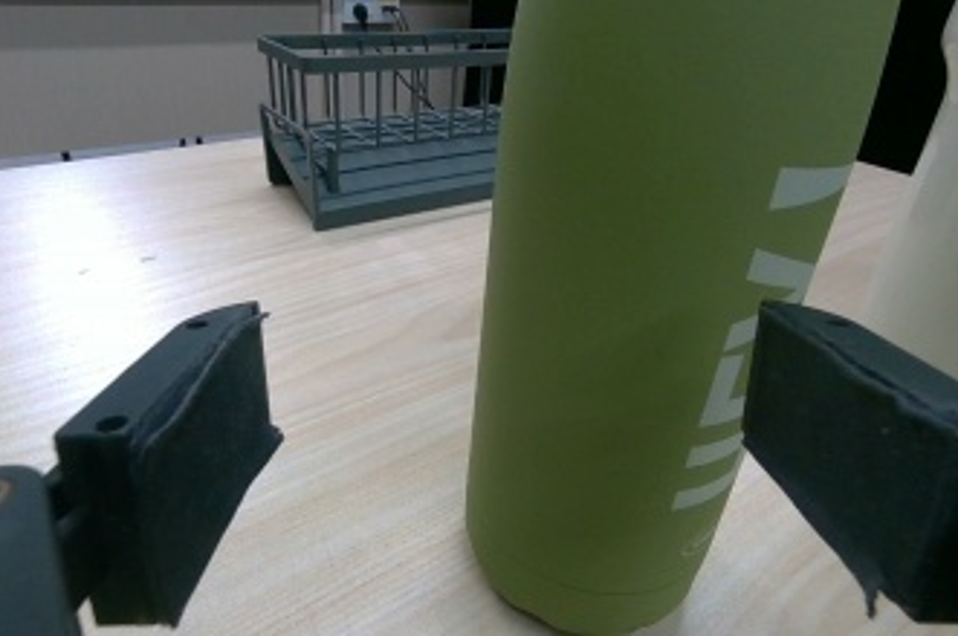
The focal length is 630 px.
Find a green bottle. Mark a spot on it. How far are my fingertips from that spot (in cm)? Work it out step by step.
Where the fingertips would meet: pixel (510, 330), depth ~ 11.4 cm
Green bottle: pixel (701, 50), depth ~ 9.4 cm
Forward = object depth - fingertip depth = 9.4 - 11.4 = -2.0 cm
Right of the fingertips ~ 2.7 cm
Down from the fingertips ~ -4.4 cm
Straight-line distance = sqrt(forward**2 + right**2 + down**2) = sqrt((-2.0)**2 + 2.7**2 + (-4.4)**2) = 5.5 cm
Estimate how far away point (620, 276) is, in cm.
11.2
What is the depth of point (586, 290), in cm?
11.6
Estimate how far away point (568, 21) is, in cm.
10.3
